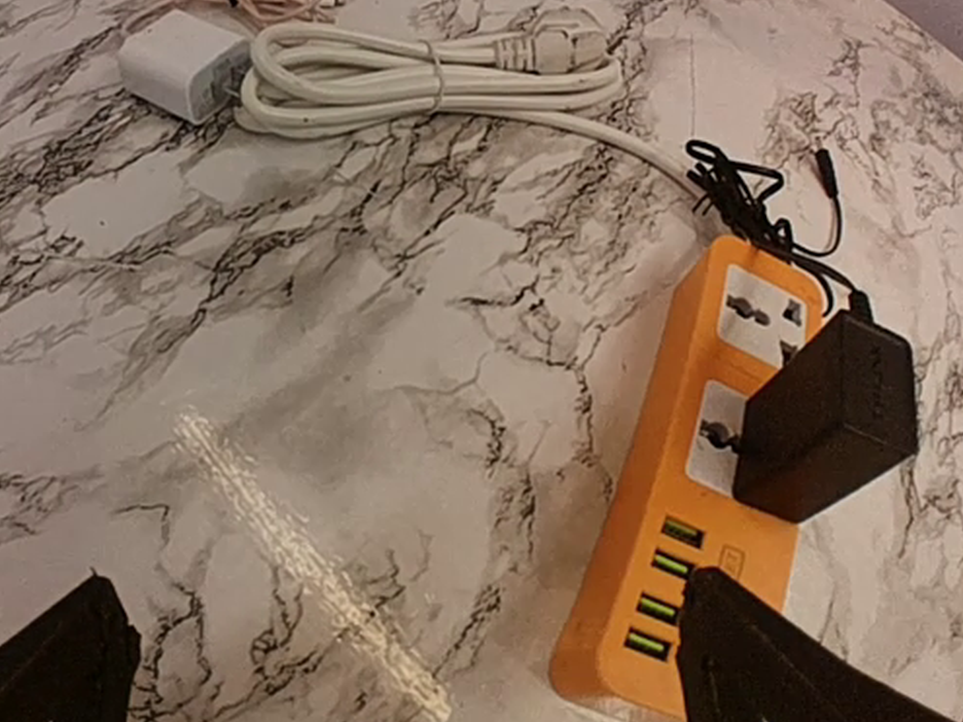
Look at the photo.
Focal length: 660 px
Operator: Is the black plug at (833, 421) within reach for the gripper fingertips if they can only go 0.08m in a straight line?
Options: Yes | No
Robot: No
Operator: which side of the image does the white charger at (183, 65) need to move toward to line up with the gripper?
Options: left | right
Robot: right
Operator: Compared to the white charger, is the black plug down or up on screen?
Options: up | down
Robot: down
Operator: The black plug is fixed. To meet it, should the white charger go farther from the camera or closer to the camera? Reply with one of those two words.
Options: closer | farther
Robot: closer
